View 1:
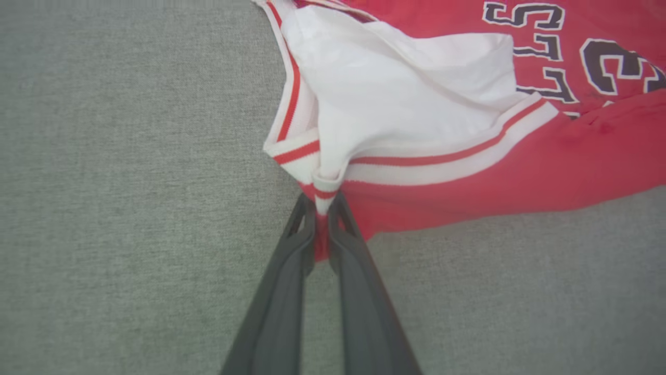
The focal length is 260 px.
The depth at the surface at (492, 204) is 13.9 cm.
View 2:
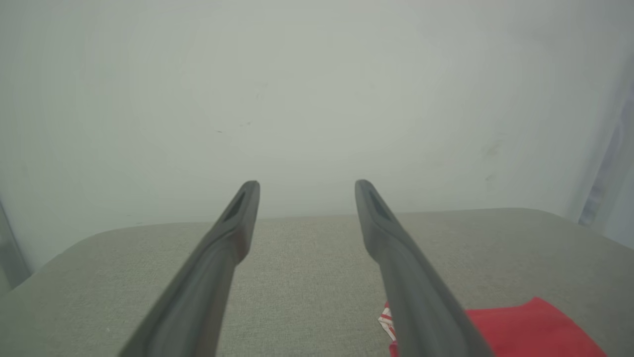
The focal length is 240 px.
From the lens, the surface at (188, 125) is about 60.9 cm away.
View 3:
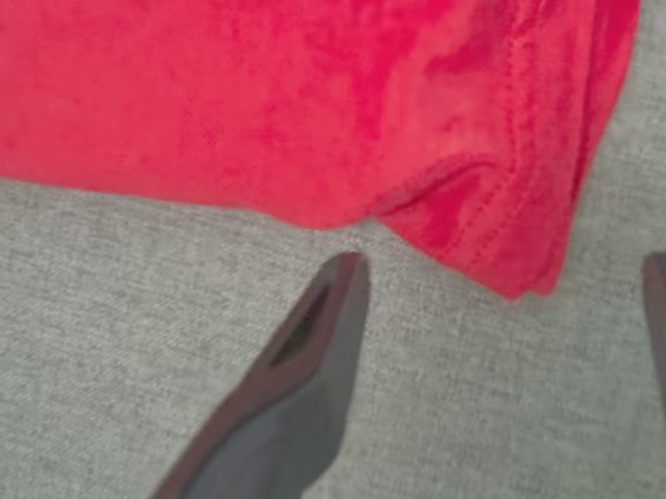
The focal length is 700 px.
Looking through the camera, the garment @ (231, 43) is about 15.4 cm away.
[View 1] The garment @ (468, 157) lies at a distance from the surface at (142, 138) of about 17.6 cm.
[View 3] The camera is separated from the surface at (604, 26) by 13.5 cm.
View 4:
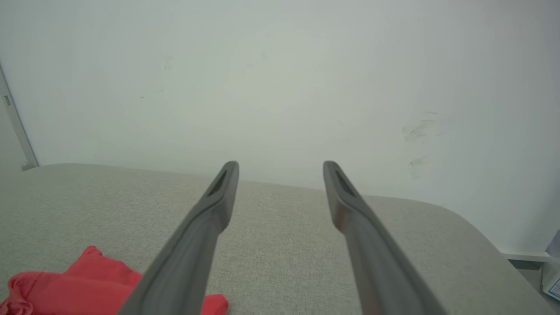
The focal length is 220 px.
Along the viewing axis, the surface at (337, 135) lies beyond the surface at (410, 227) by 24.9 cm.
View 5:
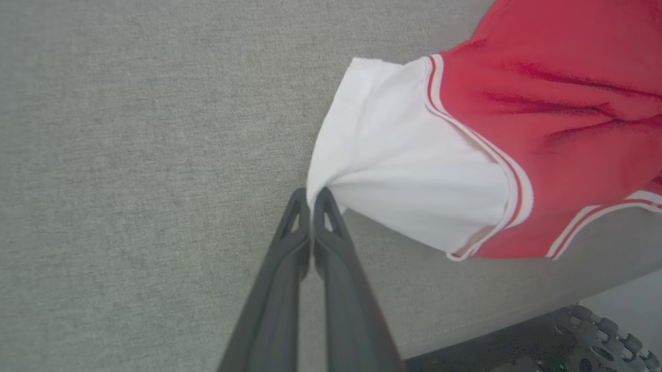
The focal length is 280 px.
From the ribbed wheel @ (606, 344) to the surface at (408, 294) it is 45.4 cm.
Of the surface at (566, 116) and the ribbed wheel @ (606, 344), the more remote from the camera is the ribbed wheel @ (606, 344).
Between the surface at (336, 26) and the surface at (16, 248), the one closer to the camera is the surface at (16, 248).
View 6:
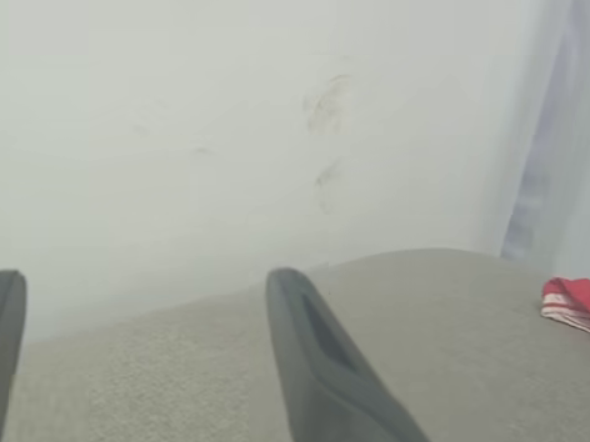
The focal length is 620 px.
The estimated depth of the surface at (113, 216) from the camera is 59.7 cm.
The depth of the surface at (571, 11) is 106.3 cm.
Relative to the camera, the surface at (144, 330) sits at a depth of 42.4 cm.
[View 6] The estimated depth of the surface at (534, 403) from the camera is 38.6 cm.
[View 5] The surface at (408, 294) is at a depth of 19.3 cm.
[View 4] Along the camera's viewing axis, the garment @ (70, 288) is 21.4 cm out.
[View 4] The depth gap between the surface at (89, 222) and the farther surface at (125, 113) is 36.3 cm.
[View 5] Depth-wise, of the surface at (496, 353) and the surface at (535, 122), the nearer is the surface at (535, 122).
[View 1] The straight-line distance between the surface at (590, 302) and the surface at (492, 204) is 9.3 cm.
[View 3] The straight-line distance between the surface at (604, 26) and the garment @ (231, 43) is 7.9 cm.
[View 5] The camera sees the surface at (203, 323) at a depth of 16.3 cm.
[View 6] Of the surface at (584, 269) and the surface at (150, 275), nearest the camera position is the surface at (150, 275).
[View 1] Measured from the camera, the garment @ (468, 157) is 13.3 cm away.
